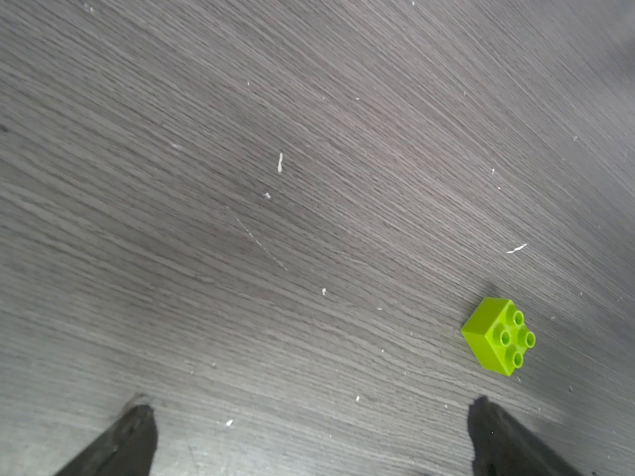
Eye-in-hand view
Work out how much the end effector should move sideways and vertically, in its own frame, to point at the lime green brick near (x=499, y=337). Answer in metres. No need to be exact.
0.11 right / 0.05 down
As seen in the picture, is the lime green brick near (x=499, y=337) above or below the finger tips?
above
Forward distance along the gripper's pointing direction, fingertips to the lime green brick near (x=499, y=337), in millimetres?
85
